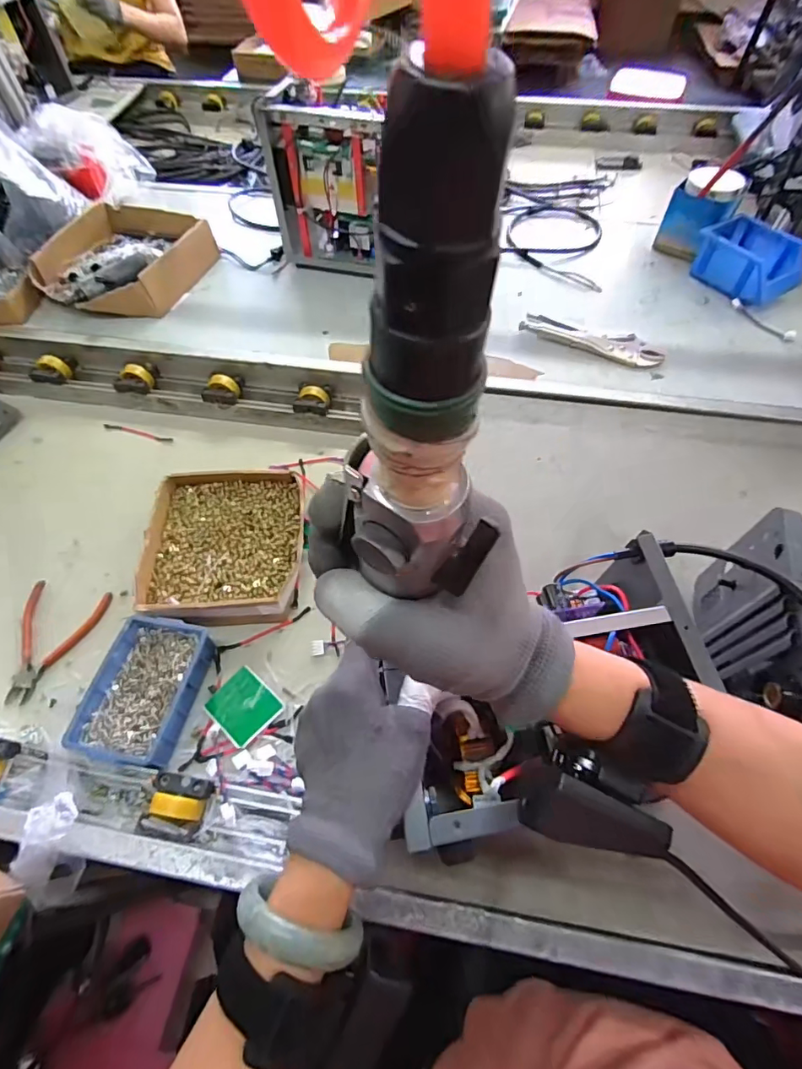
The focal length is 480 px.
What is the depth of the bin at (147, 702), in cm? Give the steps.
Edge pixels: (177, 620), (111, 765)
Real size across the view ≈ 17.9 cm
Size in the image = √((177 - 111)² + (765 - 620)²) = 159 px
Distance = focal length × real size / size in the image = 480 × 17.9 / 159 = 54.0 cm
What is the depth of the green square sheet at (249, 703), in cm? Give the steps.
Edge pixels: (220, 729), (266, 685)
Real size across the view ≈ 7.3 cm
Size in the image = √((266 - 220)² + (729 - 685)²) = 64 px
Distance = focal length × real size / size in the image = 480 × 7.3 / 64 = 54.8 cm
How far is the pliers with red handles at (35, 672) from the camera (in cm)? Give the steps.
Edge pixels: (44, 581), (19, 705)
Real size across the view ≈ 15.5 cm
Size in the image = √((44 - 19)² + (705 - 581)²) = 126 px
Distance = focal length × real size / size in the image = 480 × 15.5 / 126 = 59.0 cm
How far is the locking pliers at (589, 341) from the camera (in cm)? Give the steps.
Edge pixels: (524, 318), (664, 361)
Real size across the view ≈ 22.8 cm
Size in the image = √((664 - 524)² + (361 - 318)²) = 146 px
Distance = focal length × real size / size in the image = 480 × 22.8 / 146 = 75.0 cm
